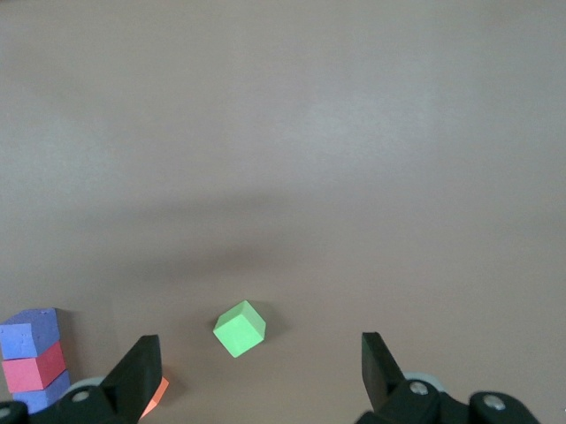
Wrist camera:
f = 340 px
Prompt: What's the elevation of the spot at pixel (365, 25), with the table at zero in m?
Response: Its height is 0.000 m.

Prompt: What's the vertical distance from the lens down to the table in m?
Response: The camera is at 0.582 m.

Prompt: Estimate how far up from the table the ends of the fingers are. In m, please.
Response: I'd estimate 0.429 m.

